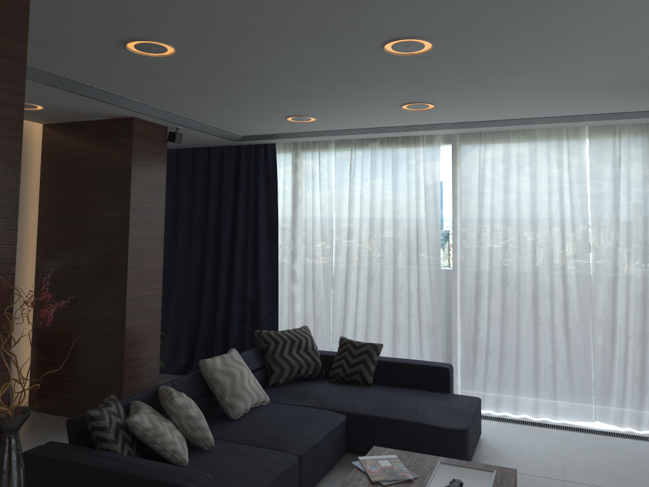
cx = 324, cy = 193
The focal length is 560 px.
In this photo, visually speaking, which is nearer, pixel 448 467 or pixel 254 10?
pixel 254 10

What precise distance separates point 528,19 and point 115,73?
2.39 meters

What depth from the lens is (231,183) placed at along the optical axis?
6.19m

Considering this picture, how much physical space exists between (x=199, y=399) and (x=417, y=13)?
9.52ft

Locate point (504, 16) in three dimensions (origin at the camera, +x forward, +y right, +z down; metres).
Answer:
(2.48, 0.80, -0.78)

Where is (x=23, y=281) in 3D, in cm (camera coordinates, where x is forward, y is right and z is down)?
(505, -272, 80)

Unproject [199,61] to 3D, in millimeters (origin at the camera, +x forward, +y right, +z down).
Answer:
(3191, -710, -750)

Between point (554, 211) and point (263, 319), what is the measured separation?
309cm

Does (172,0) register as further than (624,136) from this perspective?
No

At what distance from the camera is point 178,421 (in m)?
3.21

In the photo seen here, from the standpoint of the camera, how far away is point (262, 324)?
5.93 m

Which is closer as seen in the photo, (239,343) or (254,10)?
(254,10)

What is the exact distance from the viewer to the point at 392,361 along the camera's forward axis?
4.82m

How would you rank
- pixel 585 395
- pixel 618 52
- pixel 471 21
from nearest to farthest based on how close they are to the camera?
1. pixel 471 21
2. pixel 618 52
3. pixel 585 395

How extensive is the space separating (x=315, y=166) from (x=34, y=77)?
117 inches

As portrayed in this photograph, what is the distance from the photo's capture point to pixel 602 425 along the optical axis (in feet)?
15.6

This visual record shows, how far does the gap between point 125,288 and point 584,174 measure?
4.04 metres

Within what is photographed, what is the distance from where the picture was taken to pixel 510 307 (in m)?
5.06

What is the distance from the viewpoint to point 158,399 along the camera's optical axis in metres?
3.50

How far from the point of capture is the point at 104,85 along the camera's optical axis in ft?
12.2

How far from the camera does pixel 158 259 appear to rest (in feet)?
16.4

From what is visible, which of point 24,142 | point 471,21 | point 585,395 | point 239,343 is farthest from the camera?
point 239,343

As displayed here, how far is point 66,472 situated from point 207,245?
12.0ft
